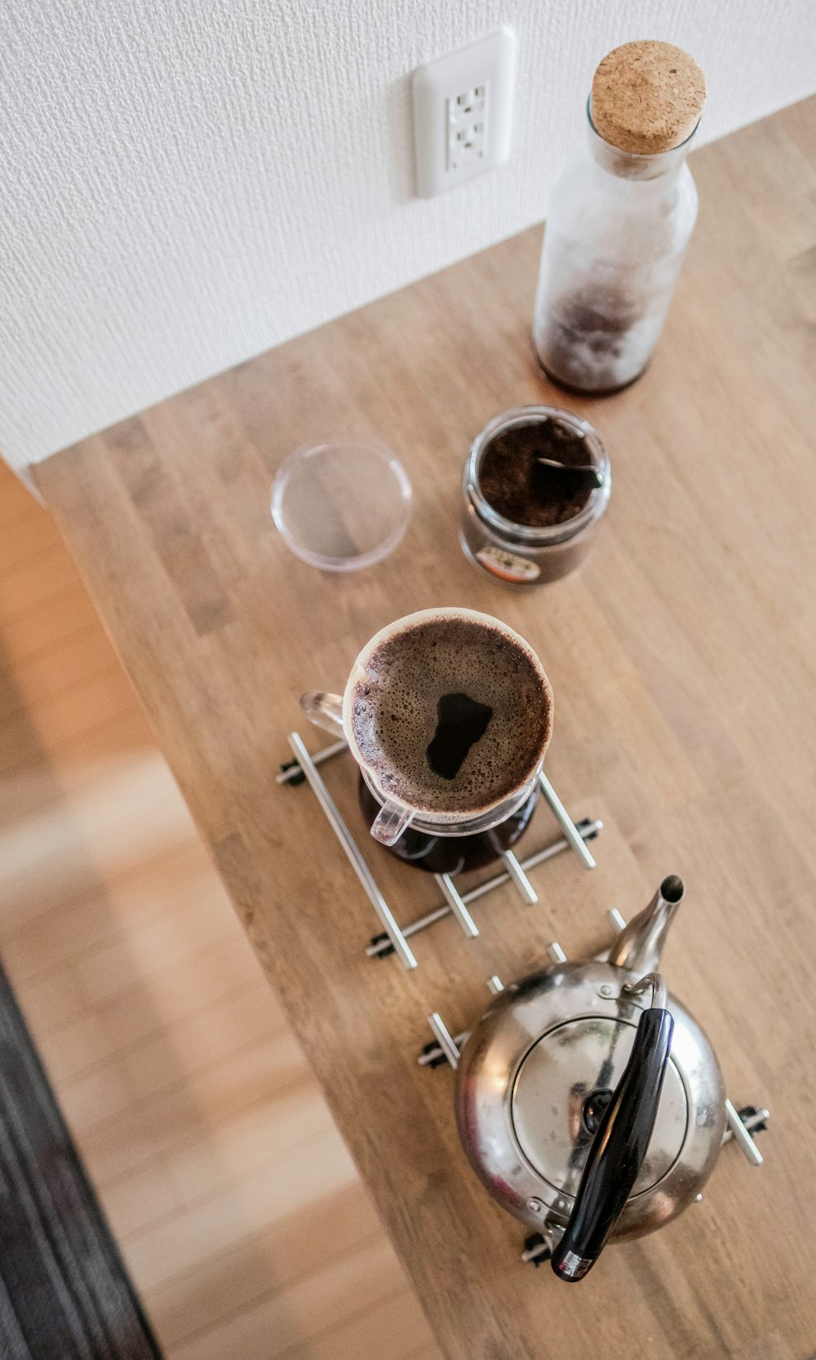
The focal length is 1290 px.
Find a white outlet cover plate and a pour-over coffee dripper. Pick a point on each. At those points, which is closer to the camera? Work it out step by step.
White outlet cover plate: at (464, 112), depth ≈ 80.6 cm
Pour-over coffee dripper: at (448, 821), depth ≈ 68.2 cm
Depths: 68.2 < 80.6
Closer: pour-over coffee dripper
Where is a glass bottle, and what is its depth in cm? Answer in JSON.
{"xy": [612, 253], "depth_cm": 78.0}
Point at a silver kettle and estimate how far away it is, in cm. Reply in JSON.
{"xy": [595, 1096], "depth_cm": 66.1}
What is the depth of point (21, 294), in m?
0.778
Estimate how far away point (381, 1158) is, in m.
0.769
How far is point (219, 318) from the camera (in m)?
0.866
